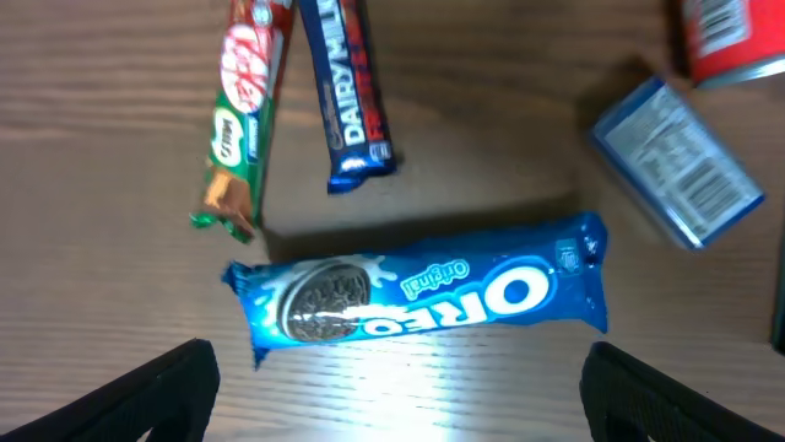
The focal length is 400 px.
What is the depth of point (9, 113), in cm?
23.8
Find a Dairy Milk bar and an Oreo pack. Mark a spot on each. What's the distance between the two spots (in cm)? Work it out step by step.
Dairy Milk bar: at (356, 91), depth ≈ 19.8 cm
Oreo pack: at (422, 295), depth ≈ 18.2 cm
Gap across the image ≈ 10.3 cm
Depth gap = 19.8 - 18.2 = 1.6 cm
Straight-line distance = sqrt(gap across the image^2 + depth gap^2) = sqrt(10.3^2 + 1.6^2) = 10.4 cm
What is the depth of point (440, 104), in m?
0.212
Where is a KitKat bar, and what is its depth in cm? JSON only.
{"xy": [243, 111], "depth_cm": 20.3}
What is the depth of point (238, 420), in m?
0.246
